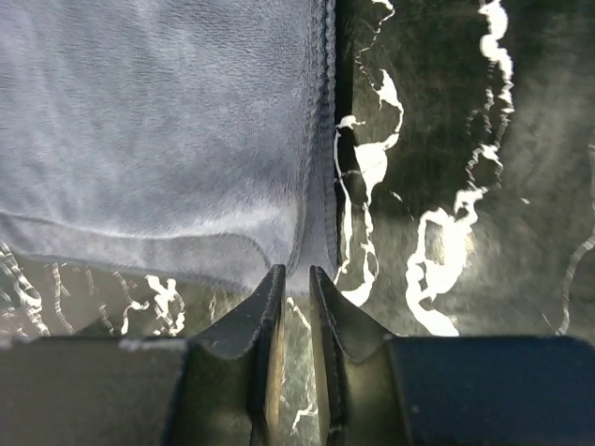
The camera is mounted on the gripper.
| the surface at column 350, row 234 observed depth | 17.5 cm |
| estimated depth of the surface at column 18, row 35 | 20.0 cm |
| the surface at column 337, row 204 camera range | 17.2 cm |
